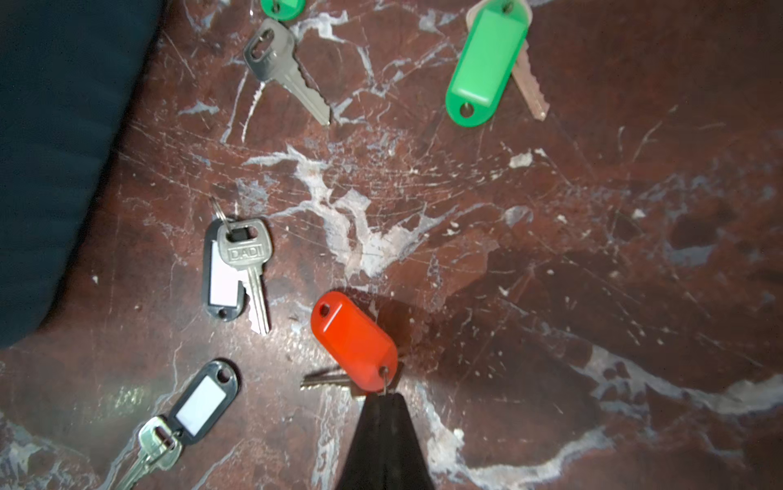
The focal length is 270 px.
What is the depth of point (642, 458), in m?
0.120
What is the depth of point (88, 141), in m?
0.124
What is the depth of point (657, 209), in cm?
11.4
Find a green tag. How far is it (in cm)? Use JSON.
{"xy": [487, 63], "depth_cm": 11.5}
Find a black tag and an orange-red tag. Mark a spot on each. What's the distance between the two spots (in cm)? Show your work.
Black tag: at (222, 275), depth ≈ 13.7 cm
Orange-red tag: at (354, 339), depth ≈ 11.7 cm
Difference across the image ≈ 7.2 cm
Depth difference = 13.7 - 11.7 = 2.0 cm
Total distance = √(difference across the image² + depth difference²) = √(7.2² + 2.0²) = 7.5 cm
